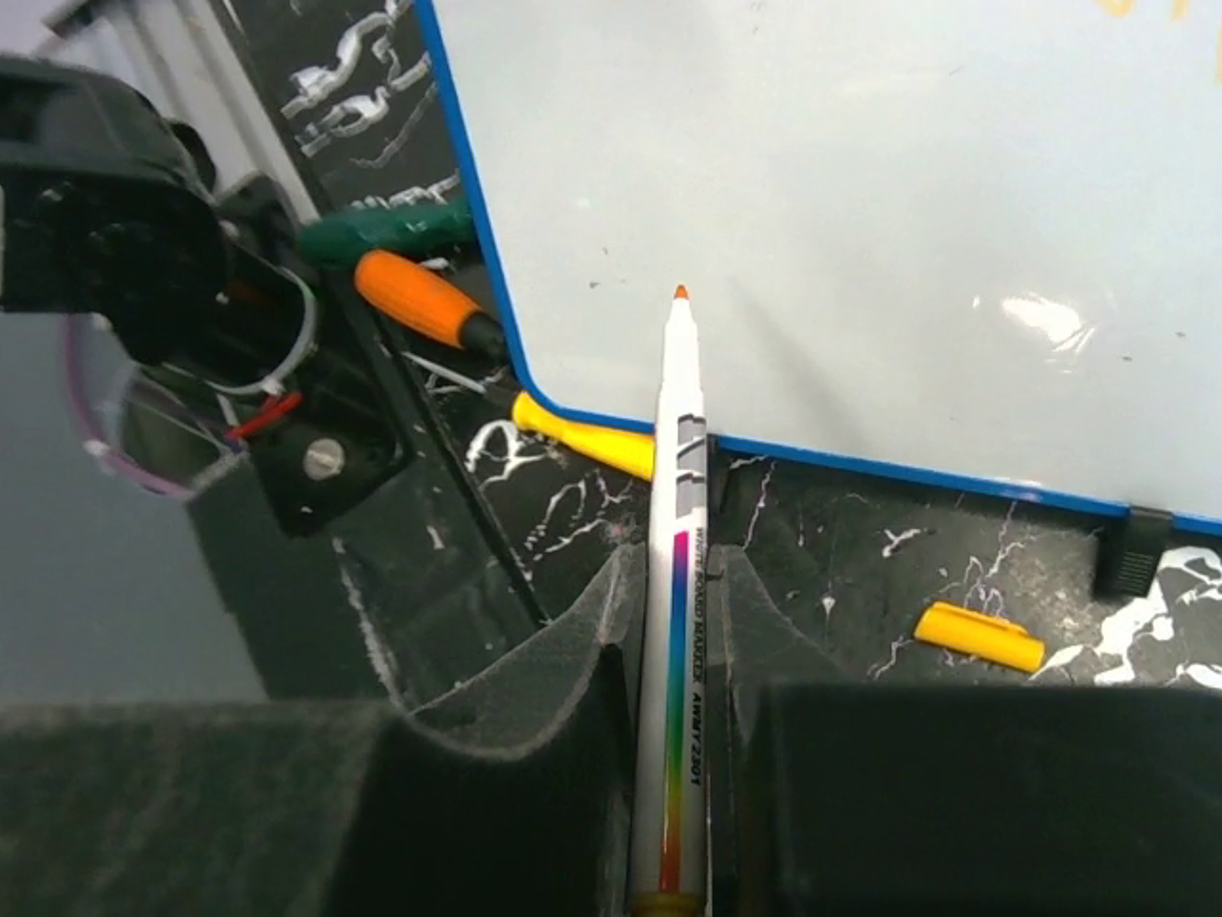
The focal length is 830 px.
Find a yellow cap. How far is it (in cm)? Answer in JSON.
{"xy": [980, 635], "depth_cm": 28.2}
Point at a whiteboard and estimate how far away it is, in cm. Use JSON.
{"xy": [1093, 247], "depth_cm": 21.5}
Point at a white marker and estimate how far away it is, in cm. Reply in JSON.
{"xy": [671, 801], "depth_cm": 9.7}
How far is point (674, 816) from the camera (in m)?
0.096
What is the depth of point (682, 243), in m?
0.258
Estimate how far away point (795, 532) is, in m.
0.316
